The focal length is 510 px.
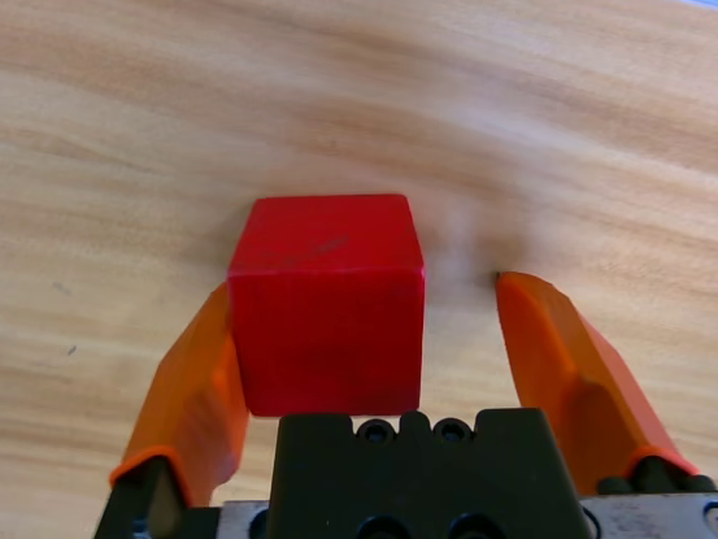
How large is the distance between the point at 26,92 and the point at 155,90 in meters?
0.03

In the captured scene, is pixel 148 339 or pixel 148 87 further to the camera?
pixel 148 339

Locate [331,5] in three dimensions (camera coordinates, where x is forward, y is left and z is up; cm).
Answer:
(11.1, 0.6, 5.8)

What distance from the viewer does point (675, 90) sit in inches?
4.72

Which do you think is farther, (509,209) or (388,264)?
(509,209)

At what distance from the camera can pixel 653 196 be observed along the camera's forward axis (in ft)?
0.44

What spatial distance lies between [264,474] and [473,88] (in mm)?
151

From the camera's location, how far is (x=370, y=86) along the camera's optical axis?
0.392ft

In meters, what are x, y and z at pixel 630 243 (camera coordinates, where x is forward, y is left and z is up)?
(0.140, -0.074, 0.007)

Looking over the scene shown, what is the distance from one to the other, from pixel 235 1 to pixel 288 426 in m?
0.09

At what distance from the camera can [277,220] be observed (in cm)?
12.2

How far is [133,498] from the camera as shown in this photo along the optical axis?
0.262 ft

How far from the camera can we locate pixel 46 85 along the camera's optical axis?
11.9cm

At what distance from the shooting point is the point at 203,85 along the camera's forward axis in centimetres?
11.9

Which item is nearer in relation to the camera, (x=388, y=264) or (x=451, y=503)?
(x=451, y=503)

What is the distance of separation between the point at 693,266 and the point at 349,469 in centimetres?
12.2

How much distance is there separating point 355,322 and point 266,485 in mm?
115

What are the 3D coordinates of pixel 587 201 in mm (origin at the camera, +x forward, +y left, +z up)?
(134, -60, 18)

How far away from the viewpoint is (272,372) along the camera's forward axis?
0.11 metres

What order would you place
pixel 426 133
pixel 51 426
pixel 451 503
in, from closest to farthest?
pixel 451 503 < pixel 426 133 < pixel 51 426

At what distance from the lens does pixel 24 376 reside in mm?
165

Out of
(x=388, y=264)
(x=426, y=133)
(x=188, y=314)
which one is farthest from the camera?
(x=188, y=314)

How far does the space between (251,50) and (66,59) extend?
0.04 m
